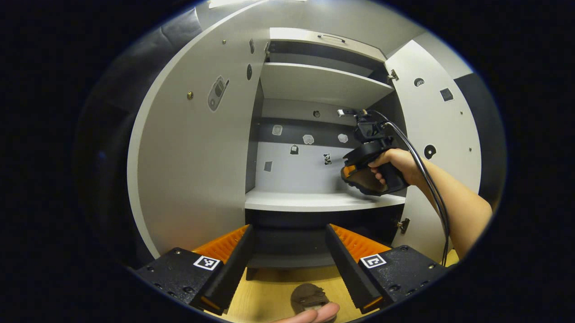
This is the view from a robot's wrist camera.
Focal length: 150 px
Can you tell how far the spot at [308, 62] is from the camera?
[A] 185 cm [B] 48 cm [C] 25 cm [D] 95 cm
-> [B]
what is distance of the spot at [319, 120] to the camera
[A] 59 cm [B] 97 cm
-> [A]
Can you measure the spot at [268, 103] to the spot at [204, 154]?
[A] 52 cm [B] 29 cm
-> [A]
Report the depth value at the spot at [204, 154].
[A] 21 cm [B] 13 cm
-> [B]
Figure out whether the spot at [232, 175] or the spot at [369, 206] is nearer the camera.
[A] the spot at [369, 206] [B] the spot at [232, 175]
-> [B]
